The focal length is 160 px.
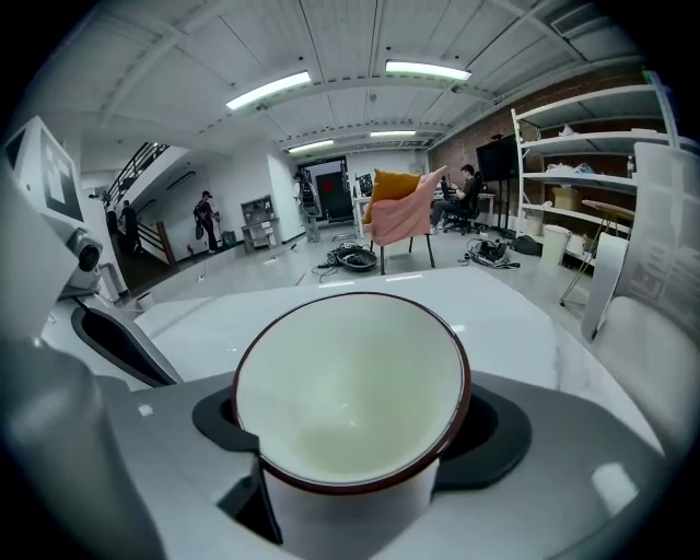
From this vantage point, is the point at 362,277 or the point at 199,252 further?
the point at 199,252

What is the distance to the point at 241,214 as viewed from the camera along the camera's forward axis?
373.2 centimetres

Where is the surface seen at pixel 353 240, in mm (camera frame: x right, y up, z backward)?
(80, 848, -3053)

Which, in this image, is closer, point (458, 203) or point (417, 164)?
point (458, 203)

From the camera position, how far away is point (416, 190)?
112.6cm

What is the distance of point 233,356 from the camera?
183 millimetres

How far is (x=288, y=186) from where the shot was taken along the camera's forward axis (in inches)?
172.84

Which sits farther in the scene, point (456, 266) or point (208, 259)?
point (208, 259)

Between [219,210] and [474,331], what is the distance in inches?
216.56

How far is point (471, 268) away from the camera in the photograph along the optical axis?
0.30 metres

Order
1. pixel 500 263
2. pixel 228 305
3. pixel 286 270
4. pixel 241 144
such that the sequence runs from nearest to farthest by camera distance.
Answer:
pixel 228 305 < pixel 500 263 < pixel 286 270 < pixel 241 144

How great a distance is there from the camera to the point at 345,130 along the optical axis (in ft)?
11.38

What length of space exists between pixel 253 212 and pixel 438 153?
19.183ft

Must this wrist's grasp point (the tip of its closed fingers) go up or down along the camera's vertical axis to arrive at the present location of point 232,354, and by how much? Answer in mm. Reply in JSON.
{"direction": "down", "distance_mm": 40}

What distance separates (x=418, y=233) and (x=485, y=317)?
131.7 cm

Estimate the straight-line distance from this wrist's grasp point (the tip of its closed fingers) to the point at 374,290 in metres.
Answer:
0.19

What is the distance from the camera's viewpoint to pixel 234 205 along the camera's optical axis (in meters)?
3.60

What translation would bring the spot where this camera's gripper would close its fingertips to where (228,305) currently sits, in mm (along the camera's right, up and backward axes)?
(-256, 9, -205)

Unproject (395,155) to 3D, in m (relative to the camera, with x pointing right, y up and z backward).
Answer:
(1.477, 4.177, -4.459)

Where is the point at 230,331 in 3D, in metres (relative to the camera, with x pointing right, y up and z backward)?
(-0.193, -0.076, -0.230)

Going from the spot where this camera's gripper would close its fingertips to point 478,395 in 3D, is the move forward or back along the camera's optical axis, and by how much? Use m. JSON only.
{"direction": "back", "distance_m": 0.051}

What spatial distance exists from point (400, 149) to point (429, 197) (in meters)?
5.00

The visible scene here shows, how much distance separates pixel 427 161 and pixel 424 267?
17.622 ft

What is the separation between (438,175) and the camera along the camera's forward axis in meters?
1.08

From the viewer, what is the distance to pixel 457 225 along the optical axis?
2870mm

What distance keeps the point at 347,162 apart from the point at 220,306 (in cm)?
582.4

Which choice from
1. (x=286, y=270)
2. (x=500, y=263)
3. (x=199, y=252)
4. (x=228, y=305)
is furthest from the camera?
(x=199, y=252)
